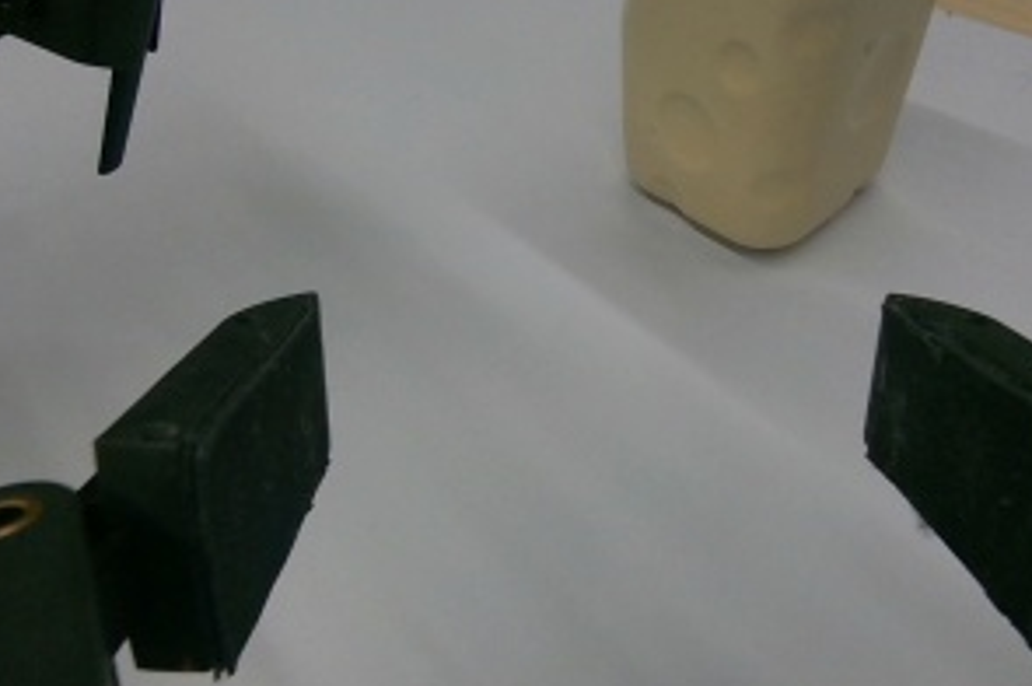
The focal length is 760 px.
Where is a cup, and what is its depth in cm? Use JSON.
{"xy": [813, 64], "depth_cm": 21.6}
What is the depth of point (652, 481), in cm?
22.3
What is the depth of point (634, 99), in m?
0.273
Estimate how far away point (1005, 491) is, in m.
0.074
